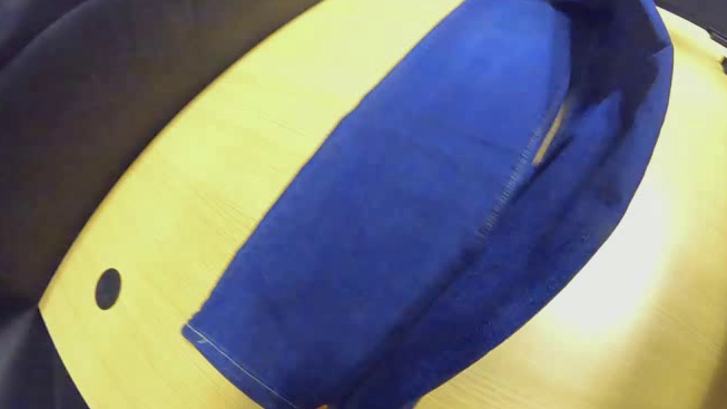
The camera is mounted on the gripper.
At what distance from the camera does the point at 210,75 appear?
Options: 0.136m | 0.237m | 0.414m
0.414m
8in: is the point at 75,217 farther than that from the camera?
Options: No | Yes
Yes
